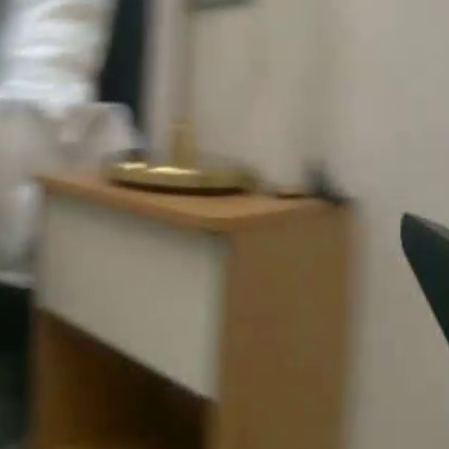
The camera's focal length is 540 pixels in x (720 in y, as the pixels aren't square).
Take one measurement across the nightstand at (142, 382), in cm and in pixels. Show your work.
True size ≈ 48.6 cm
Opposite edges: (34, 376), (341, 394)
Size in the image = sqrt((341 - 34)^2 + (394 - 376)^2) = 308 px
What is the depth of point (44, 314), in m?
0.882
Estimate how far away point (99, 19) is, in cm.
107.7
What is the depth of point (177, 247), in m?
0.634
